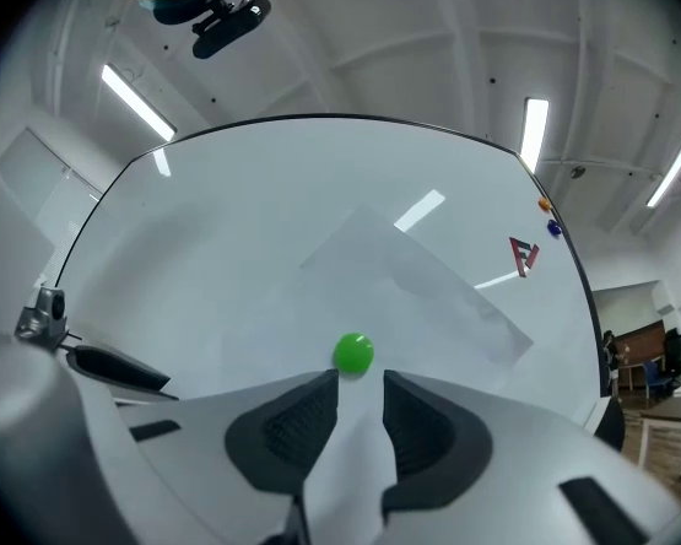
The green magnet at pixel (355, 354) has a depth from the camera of 5.3 inches.
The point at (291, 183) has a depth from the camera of 9.2 inches.
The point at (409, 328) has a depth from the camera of 5.7 inches.
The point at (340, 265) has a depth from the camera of 6.9 inches.
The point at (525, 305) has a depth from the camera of 5.7 inches.
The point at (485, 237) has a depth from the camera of 7.4 inches.
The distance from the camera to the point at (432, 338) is 5.5 inches.
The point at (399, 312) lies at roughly 6.0 inches from the camera.
